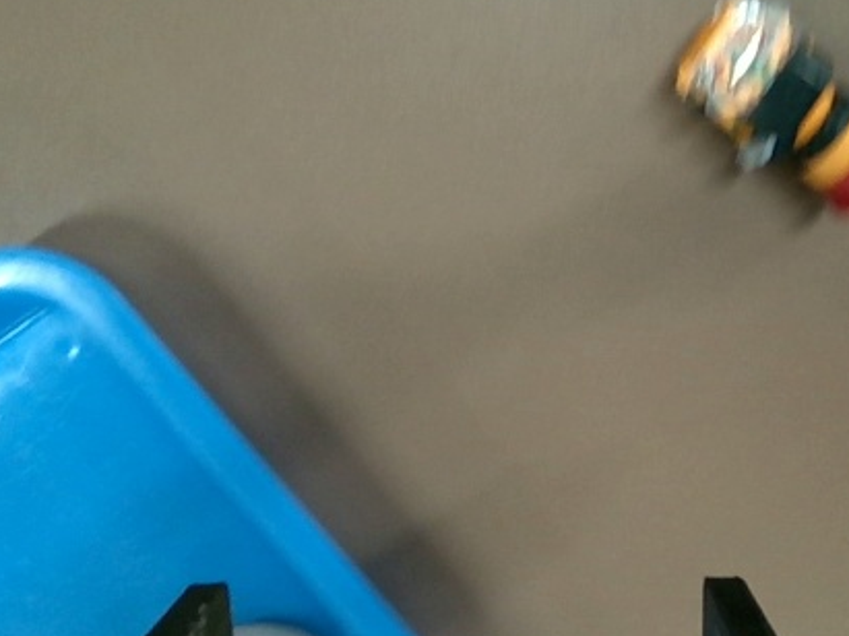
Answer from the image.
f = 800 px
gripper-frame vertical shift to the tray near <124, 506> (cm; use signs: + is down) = 2.6
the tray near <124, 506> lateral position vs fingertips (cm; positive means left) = 12.8
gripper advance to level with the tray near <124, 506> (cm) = 11.5
